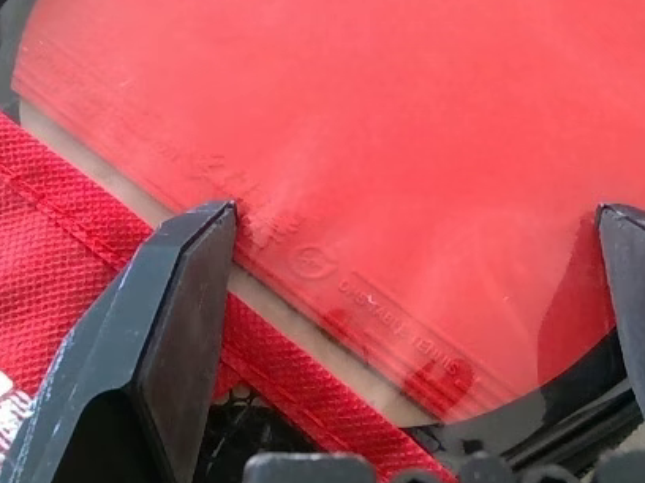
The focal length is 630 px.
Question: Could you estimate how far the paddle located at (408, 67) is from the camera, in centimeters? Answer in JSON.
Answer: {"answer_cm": 13.7}

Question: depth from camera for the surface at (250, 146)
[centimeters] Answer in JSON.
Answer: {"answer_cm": 13.7}

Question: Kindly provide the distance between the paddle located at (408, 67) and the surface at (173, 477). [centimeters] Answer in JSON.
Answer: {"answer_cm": 9.5}

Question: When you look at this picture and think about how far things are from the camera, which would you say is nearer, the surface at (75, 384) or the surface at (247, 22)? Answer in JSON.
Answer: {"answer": "surface at (75, 384)"}

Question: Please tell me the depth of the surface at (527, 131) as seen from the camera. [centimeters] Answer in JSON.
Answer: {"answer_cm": 13.3}

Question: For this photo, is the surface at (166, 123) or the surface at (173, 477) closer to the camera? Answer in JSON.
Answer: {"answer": "surface at (173, 477)"}

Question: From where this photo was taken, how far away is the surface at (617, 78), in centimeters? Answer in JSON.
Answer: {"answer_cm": 13.4}

